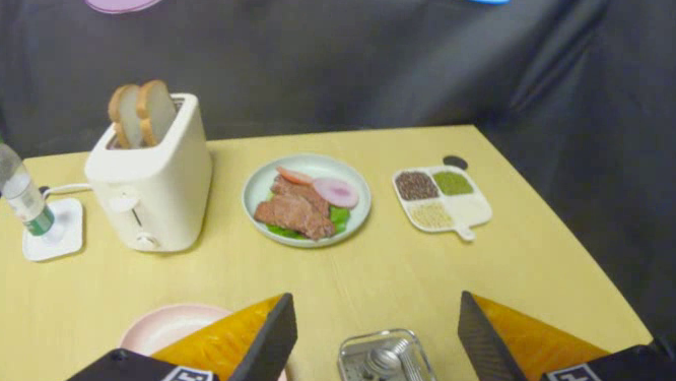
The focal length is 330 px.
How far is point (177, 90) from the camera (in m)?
0.618
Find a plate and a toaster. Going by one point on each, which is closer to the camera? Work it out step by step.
Plate: at (314, 165), depth ≈ 58.7 cm
Toaster: at (151, 180), depth ≈ 30.2 cm
Depths: 30.2 < 58.7
Closer: toaster
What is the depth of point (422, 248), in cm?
49.4
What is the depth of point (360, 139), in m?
0.725
